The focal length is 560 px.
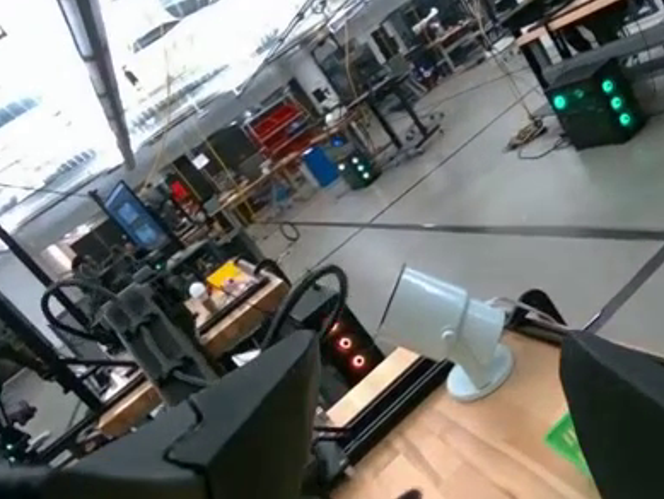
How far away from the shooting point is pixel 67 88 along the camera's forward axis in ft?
15.53

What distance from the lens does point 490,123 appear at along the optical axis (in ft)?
17.23

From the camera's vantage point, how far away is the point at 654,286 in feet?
6.45

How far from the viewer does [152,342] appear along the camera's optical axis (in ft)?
1.60

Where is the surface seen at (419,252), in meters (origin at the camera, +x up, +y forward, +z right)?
(-0.018, 3.813, 0.615)

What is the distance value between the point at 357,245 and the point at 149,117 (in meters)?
2.14

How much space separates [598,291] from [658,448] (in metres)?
2.35

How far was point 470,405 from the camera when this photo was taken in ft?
2.35

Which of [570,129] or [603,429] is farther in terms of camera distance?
[570,129]

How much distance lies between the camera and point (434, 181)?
4.97m

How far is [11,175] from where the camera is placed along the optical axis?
476.1 cm

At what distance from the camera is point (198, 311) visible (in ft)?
7.30

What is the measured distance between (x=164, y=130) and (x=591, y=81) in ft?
11.72

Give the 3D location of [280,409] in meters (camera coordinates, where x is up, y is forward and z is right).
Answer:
(-0.023, 0.082, -0.007)

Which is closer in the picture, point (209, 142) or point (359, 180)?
point (209, 142)

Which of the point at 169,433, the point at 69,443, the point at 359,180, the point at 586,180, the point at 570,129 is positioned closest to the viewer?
the point at 169,433

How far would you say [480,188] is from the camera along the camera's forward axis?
4122 millimetres

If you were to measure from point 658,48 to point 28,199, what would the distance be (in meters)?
4.84

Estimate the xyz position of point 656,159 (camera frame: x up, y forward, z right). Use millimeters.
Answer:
(480, 2773, 1731)

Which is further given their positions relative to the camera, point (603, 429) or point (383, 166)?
point (383, 166)

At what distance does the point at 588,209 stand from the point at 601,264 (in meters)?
0.58

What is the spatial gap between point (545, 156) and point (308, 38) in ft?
8.49

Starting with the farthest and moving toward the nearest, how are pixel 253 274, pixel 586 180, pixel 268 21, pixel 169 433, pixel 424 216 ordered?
pixel 268 21, pixel 424 216, pixel 586 180, pixel 253 274, pixel 169 433
